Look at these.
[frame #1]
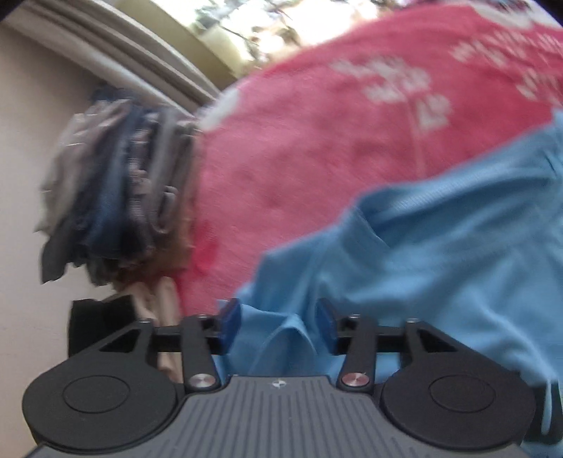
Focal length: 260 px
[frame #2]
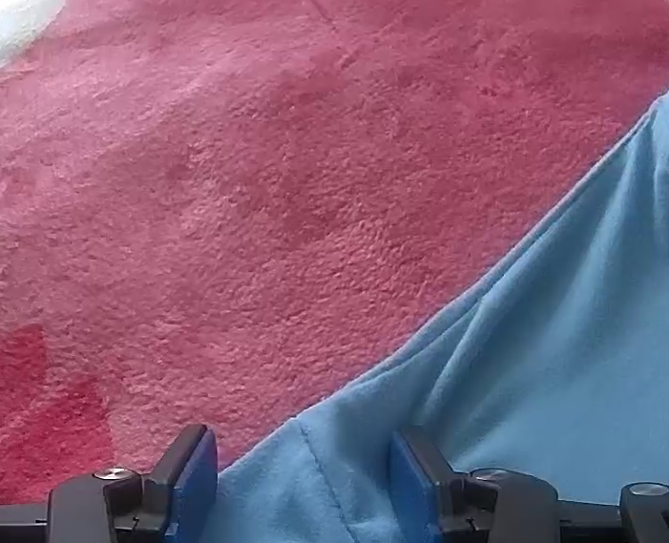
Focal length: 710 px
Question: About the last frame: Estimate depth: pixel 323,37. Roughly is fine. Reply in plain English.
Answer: Looks like 26 cm.

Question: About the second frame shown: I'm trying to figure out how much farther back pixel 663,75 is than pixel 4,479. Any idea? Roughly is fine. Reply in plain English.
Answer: by 3 cm

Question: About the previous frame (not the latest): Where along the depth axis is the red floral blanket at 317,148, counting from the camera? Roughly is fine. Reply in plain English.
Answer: Looks like 26 cm.

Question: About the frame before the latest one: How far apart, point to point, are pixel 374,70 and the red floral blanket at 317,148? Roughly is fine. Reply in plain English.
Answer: Best guess: 13 cm.

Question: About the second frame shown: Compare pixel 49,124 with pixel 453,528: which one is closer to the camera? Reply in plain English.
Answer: Should be pixel 453,528.

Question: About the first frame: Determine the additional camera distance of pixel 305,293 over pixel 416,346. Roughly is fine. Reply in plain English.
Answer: Pixel 305,293 is farther by 12 cm.

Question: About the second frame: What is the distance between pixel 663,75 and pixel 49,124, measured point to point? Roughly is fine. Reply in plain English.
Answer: I get 24 cm.

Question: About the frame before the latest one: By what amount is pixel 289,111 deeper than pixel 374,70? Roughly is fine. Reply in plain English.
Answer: Around 6 cm deeper.

